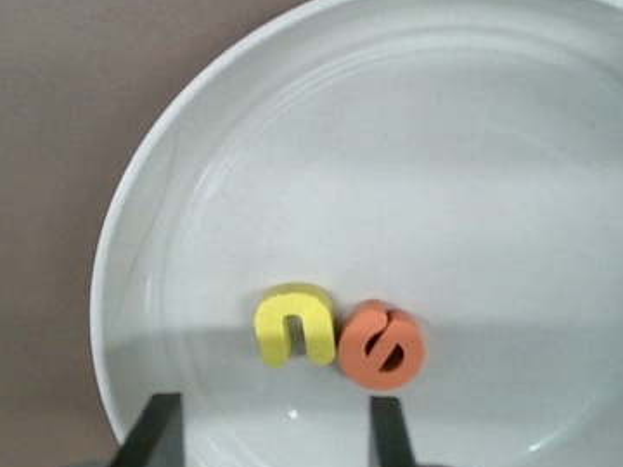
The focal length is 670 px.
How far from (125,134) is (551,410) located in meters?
0.157

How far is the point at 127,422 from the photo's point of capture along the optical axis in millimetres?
196

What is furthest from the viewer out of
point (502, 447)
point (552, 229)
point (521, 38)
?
point (502, 447)

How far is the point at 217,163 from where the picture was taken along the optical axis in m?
0.186

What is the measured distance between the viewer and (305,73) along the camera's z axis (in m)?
0.176

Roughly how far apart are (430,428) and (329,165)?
9.2 cm

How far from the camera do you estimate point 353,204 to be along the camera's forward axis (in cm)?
19.4

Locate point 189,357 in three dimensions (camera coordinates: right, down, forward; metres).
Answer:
(-0.037, 0.037, 0.208)

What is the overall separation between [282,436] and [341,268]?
0.061 meters

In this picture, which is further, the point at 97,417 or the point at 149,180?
the point at 97,417

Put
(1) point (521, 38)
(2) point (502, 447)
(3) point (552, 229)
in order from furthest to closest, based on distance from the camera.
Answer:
1. (2) point (502, 447)
2. (3) point (552, 229)
3. (1) point (521, 38)

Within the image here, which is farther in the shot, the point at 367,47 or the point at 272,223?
the point at 272,223

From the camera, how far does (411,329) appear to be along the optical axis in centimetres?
19.9

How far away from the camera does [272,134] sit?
0.609ft

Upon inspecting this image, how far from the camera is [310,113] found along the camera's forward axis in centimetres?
18.4

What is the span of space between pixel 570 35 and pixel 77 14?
13.4cm

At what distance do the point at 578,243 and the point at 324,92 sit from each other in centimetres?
8.6

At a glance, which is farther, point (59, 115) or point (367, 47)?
point (59, 115)

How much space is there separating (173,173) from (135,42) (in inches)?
1.62

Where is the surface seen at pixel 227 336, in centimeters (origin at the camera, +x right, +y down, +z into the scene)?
(-2.6, 3.1, 20.9)

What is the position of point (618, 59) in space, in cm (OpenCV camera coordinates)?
(7.9, -4.5, 16.7)

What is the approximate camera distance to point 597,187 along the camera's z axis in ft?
0.619

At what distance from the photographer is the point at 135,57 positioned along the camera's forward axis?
0.619ft
